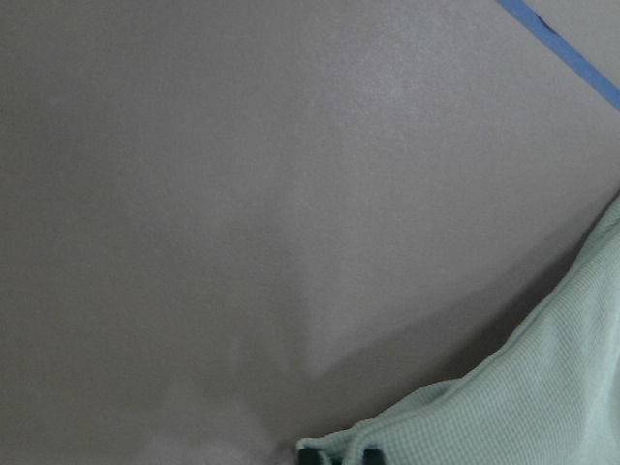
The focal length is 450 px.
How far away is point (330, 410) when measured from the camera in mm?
174

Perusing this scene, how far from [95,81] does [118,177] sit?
0.030 meters

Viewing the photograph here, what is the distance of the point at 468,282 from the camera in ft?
0.659

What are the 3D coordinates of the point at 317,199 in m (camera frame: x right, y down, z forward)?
(0.003, -0.014, 0.171)

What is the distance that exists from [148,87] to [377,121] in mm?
87

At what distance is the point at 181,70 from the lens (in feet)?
0.494

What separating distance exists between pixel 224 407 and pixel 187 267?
0.166 feet

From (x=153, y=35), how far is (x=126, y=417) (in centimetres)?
12.4

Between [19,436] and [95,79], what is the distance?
0.110m

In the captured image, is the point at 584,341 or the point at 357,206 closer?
the point at 357,206

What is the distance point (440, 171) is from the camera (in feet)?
0.637

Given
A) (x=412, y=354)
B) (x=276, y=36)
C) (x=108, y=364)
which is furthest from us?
(x=412, y=354)

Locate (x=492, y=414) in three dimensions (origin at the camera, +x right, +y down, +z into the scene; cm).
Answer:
(7.4, 7.2, 18.2)

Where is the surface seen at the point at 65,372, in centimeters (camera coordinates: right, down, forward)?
(-7.5, 4.2, 13.7)

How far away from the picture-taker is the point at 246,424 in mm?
160

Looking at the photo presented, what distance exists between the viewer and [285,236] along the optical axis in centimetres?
16.6

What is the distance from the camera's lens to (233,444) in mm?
159

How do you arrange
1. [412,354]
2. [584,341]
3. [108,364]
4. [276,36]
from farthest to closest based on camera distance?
[584,341]
[412,354]
[276,36]
[108,364]

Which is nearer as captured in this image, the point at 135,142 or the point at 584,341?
the point at 135,142

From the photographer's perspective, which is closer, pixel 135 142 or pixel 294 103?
pixel 135 142

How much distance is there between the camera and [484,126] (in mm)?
204

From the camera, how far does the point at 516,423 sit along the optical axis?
186 millimetres

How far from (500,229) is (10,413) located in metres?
0.200
